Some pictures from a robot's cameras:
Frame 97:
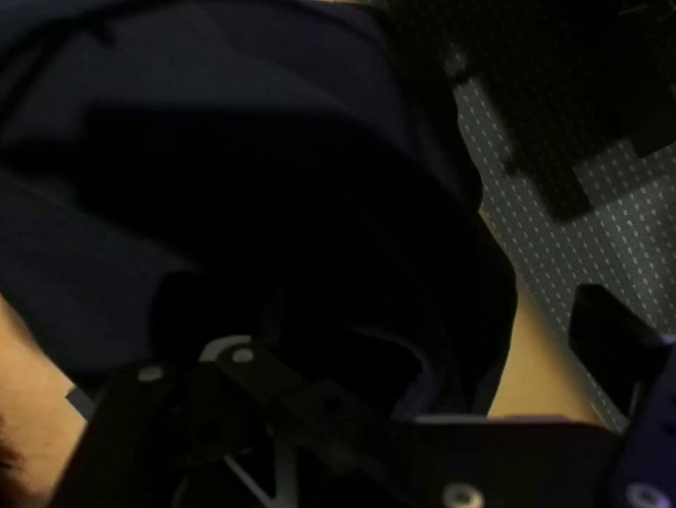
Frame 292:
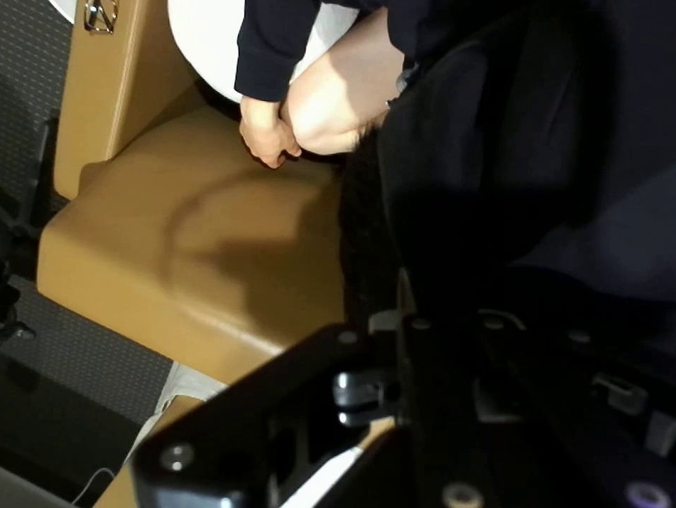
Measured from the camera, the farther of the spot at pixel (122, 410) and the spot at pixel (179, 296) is the spot at pixel (122, 410).
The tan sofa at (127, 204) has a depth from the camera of 78.7 cm.
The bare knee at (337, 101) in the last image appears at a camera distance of 77.0 cm.
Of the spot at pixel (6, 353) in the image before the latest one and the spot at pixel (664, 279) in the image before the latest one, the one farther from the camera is the spot at pixel (664, 279) in the image before the latest one.
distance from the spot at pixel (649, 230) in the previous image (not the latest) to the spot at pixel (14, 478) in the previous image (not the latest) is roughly 126.3 cm
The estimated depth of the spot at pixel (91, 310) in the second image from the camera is 78.1 cm.
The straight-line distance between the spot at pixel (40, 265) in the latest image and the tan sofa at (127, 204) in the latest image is 15.3 cm.
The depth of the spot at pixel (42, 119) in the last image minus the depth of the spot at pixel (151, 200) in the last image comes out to 76.4 cm.
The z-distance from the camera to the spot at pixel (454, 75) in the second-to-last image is 113.1 cm.
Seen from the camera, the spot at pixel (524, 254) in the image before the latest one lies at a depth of 121.6 cm.
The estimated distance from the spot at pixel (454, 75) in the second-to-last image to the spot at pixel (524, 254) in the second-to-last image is 43.7 cm.
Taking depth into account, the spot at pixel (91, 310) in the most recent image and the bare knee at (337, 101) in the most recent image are 48.3 cm apart.
